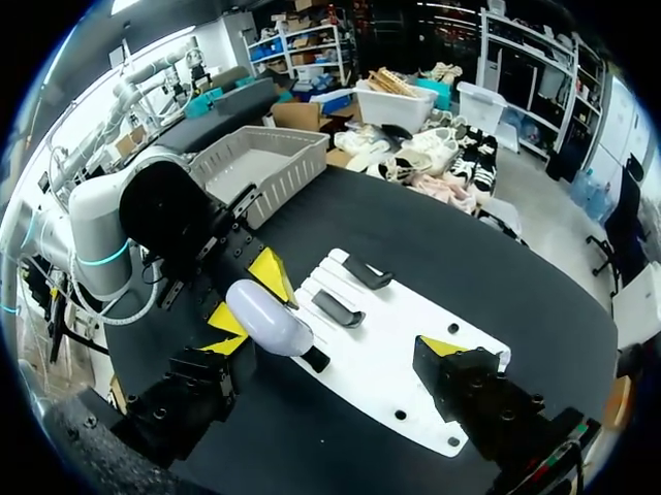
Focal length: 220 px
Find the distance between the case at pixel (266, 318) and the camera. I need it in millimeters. 99 millimeters
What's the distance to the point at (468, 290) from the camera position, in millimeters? 264 millimeters
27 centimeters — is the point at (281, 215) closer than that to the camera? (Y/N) N
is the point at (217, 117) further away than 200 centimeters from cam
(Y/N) N
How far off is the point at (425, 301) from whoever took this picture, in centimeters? 25.9 centimeters
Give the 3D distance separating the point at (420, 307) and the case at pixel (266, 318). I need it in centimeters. 21.3 centimeters
